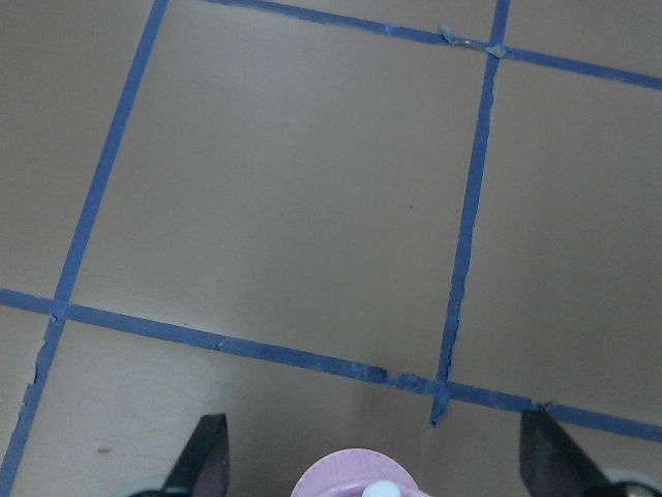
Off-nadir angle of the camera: 13 degrees
